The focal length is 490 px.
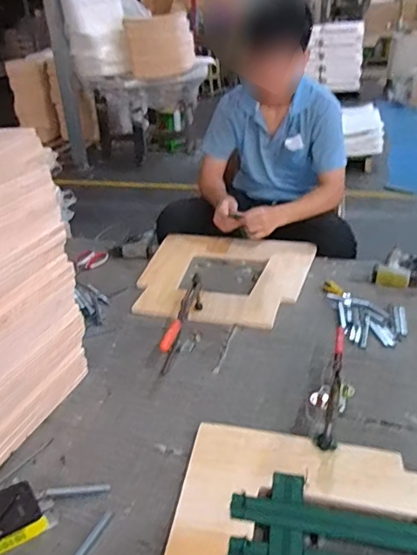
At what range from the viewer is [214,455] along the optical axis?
0.807 metres

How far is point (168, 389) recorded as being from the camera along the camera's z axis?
39.36 inches

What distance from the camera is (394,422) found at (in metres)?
0.891

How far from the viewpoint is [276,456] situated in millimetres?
803

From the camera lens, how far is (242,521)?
2.293 feet

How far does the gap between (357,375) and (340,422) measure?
0.489 feet

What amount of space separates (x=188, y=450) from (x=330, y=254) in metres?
0.918

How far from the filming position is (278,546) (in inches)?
25.90

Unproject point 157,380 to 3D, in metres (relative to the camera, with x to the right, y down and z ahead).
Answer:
(-0.110, 0.222, 1.031)

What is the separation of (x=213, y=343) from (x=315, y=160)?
808mm

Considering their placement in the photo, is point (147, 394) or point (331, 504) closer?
point (331, 504)

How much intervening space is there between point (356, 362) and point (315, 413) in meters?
0.193

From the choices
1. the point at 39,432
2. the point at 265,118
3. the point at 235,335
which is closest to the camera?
the point at 39,432

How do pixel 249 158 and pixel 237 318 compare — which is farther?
pixel 249 158

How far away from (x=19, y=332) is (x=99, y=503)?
31.4 cm

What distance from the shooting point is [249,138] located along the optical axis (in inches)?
68.31

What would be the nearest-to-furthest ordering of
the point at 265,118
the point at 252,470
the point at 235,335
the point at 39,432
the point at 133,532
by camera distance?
the point at 133,532
the point at 252,470
the point at 39,432
the point at 235,335
the point at 265,118

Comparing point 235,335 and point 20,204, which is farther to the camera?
point 235,335

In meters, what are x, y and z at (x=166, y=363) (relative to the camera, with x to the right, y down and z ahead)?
(-0.094, 0.192, 1.065)

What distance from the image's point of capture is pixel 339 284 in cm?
133.9

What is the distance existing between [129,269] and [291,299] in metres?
0.493

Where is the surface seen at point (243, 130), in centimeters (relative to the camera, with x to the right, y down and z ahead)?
(11.7, -49.7, 172.2)

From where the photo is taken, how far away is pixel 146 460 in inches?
32.32
